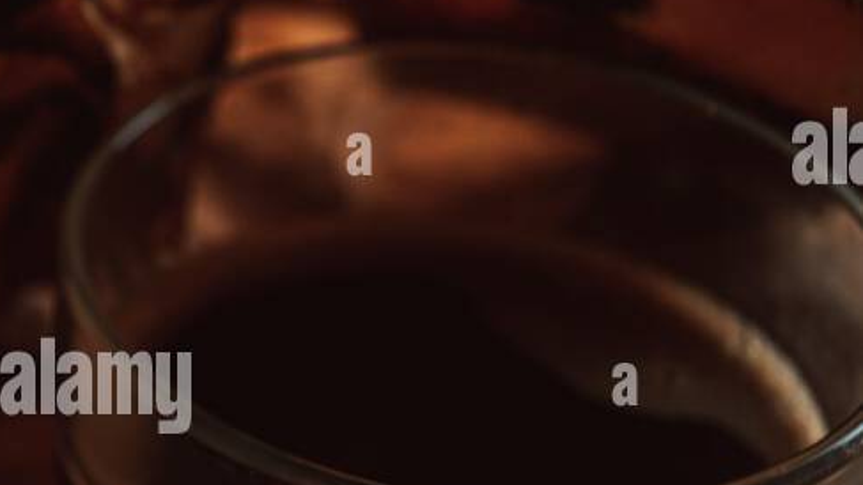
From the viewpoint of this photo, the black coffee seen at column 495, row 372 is 42.3 cm away.
